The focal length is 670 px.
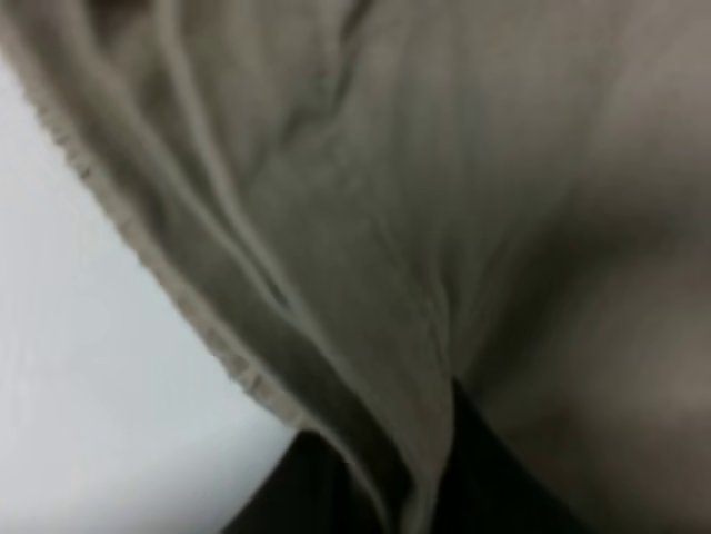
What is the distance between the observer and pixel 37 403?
12.7 cm
